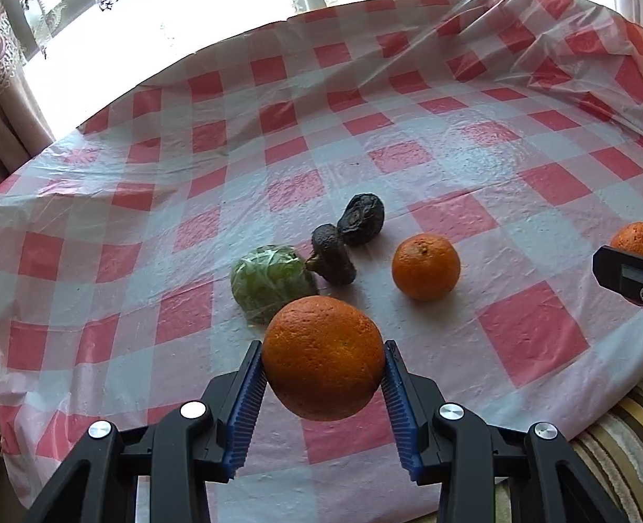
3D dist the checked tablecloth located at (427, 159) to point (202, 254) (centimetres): 23.8
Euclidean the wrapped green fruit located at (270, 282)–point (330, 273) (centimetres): 3.8
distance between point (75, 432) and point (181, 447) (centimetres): 22.6
